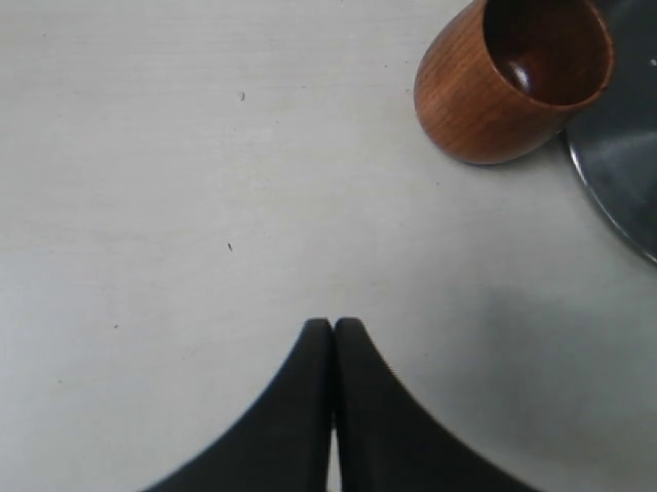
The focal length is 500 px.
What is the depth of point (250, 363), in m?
0.23
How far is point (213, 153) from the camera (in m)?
0.25
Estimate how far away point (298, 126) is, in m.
0.26
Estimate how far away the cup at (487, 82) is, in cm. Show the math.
Physical size ≈ 8.5 cm
Edge pixels: (416, 82), (608, 82)
Size in pixels = 608 − 416 = 192 px
Distance = focal length × physical size / size in pixels = 500 × 8.5 / 192 = 22.1 cm
